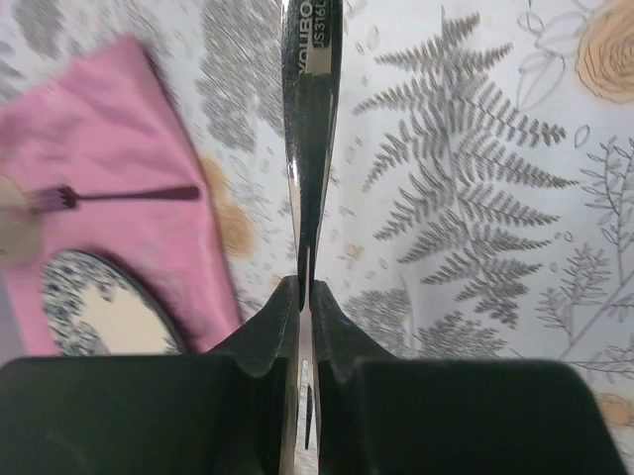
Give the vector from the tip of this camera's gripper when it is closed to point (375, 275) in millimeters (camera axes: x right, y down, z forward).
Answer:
(42, 3, 90)

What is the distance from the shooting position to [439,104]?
189 millimetres

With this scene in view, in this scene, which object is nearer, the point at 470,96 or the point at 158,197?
the point at 470,96

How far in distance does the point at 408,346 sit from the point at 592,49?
178 mm

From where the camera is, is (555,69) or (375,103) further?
(375,103)

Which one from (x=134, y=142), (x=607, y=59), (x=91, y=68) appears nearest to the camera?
(x=607, y=59)

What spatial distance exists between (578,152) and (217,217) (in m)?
0.22

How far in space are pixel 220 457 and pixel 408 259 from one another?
198 millimetres

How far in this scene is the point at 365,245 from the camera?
0.24m

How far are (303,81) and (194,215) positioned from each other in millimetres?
205

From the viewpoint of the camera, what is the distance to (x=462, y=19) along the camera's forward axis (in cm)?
17.2

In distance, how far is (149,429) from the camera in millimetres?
29

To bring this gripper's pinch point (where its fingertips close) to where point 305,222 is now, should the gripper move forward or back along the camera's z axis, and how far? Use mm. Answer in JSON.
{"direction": "back", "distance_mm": 25}

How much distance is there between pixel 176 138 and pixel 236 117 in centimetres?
4.7

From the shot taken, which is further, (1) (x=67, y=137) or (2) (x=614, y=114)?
(1) (x=67, y=137)

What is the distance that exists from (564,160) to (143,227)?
29.4 centimetres

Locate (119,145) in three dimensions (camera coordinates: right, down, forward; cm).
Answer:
(-14.5, -7.3, 29.5)

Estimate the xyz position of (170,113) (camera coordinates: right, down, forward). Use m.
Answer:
(-0.093, -0.086, 0.261)

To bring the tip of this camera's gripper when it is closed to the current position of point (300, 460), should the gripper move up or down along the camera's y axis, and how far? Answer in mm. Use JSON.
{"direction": "down", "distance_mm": 177}

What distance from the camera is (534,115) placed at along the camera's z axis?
0.564 feet

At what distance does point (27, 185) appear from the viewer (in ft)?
1.25

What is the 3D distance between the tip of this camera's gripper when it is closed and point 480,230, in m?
0.11

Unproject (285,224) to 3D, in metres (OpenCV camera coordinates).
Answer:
(-0.016, -0.011, 0.258)

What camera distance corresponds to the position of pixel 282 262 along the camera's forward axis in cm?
27.1

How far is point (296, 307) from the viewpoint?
11.3 centimetres

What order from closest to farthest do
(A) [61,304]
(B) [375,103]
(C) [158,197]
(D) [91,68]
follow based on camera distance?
(B) [375,103], (D) [91,68], (C) [158,197], (A) [61,304]

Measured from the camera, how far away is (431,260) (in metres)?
0.22
